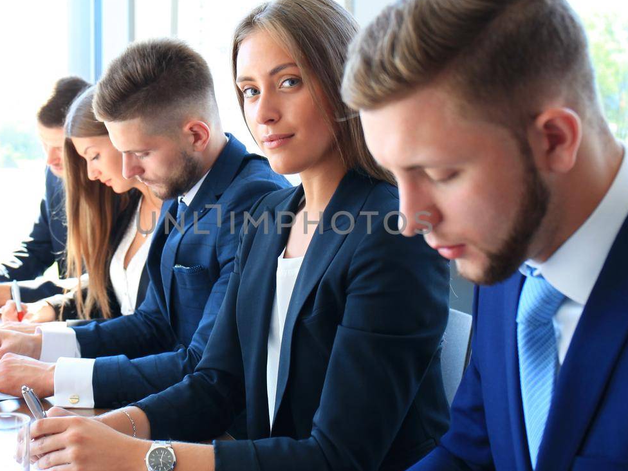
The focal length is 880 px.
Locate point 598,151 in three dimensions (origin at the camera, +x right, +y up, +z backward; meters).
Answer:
(0.33, 0.10, -1.02)

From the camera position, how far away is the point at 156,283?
2.33m

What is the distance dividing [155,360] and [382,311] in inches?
25.3

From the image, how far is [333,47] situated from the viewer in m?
1.67

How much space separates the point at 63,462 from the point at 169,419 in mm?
310

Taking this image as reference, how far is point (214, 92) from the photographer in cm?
241

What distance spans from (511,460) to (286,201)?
79 cm

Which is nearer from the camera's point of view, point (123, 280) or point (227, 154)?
point (227, 154)

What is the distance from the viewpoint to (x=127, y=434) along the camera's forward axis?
1.47 metres

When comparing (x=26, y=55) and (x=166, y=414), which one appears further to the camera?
(x=26, y=55)

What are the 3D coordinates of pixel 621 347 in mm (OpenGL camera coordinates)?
(335, -122, -973)

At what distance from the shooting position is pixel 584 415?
99 cm

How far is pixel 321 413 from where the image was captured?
1.37 metres

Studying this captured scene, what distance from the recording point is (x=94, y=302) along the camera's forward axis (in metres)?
2.77

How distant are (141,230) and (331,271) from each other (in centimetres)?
139

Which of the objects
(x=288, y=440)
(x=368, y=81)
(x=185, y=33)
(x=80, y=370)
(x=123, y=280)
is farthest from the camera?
(x=185, y=33)

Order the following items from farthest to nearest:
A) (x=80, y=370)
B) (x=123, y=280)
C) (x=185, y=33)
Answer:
(x=185, y=33) > (x=123, y=280) > (x=80, y=370)

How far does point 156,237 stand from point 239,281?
0.68 meters

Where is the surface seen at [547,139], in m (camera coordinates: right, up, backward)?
(0.26, 0.11, -0.98)

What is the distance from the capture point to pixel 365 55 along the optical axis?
3.40ft

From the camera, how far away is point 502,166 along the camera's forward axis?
98cm

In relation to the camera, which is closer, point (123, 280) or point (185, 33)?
point (123, 280)

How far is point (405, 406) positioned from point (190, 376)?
44 centimetres
